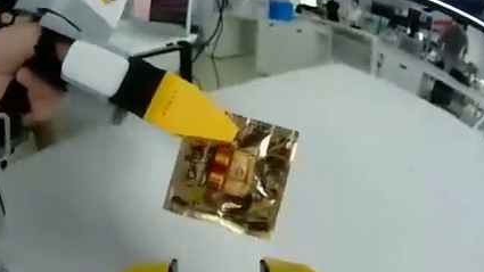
(1) Tell me how wide the gold packet is. Measure in centimetres.
Solution: 6.3 cm.
